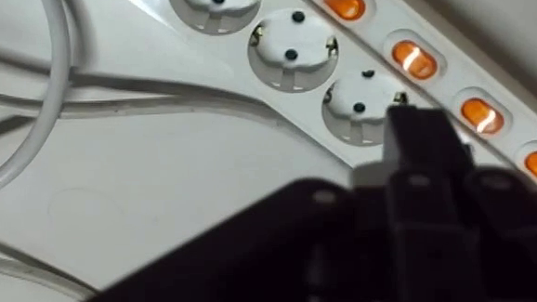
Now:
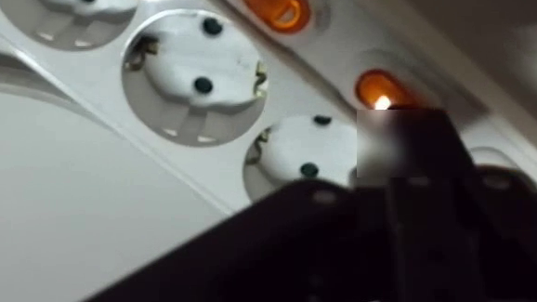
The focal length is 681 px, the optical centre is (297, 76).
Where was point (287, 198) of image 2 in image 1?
on the gripper
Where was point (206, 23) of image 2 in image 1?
[366, 72]
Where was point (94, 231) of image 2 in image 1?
hidden
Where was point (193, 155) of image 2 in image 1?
[359, 152]
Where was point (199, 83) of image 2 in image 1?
[356, 106]
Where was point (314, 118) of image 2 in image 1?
hidden
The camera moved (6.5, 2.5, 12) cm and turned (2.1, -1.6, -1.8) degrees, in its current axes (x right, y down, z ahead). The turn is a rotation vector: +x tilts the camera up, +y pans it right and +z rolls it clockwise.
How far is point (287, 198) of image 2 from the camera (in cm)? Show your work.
In image 1: it moves with the camera, so can't triangulate
Estimated depth: about 12.0 cm
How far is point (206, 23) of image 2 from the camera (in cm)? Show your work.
In image 1: (366, 72)
Lens distortion: small
Corrected for the turn = (366, 72) rotated by (-2.1, 1.6, 1.8) degrees = (385, 99)
Disparity in x = 385 - 206 = 179 px
Pixels from centre = 385 - 297 = 88 px
Depth = (focal length * move right - pixels from centre * move ahead) / disparity = (681 * 6.5 - 88 * 12) / 179 = (4426.5 - 1056) / 179 = 3370.5 / 179 = 18.8 cm
